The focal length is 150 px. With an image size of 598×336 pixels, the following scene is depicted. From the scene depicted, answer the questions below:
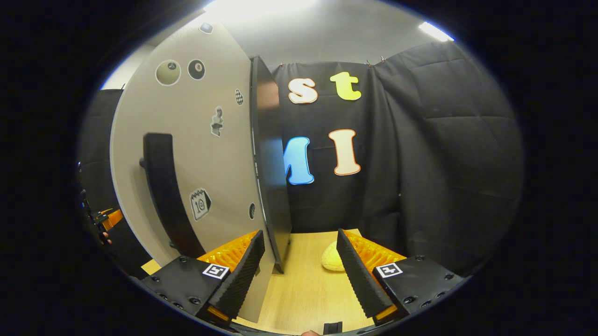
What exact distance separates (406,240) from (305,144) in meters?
0.903

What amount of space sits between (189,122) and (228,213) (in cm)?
17.5

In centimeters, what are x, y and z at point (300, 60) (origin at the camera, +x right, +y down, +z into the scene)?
(0.6, -100.5, 86.3)

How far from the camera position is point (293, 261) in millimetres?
536

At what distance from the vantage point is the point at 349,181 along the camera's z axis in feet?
2.682

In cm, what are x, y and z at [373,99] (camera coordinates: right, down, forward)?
(48.1, -53.2, 76.6)

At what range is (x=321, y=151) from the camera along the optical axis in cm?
81.8

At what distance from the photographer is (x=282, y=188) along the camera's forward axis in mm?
596

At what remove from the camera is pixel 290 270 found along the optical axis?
18.53 inches

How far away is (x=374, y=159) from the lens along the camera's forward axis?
0.775 m

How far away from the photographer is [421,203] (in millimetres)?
588

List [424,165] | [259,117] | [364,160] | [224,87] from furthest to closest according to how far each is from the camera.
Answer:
[364,160] > [424,165] > [259,117] > [224,87]

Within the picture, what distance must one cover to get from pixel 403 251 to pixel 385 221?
0.918 ft

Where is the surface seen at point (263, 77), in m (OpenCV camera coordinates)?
(-0.122, -0.360, 0.392)

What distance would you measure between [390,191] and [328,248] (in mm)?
529

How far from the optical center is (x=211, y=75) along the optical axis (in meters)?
0.166

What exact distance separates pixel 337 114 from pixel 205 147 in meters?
0.809

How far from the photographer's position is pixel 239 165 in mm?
283

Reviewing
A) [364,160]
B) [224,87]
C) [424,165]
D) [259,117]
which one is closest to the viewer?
[224,87]

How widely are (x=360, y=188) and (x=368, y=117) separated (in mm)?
498

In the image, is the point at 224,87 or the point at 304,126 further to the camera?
the point at 304,126

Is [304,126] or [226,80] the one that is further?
[304,126]

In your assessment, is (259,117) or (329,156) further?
(329,156)
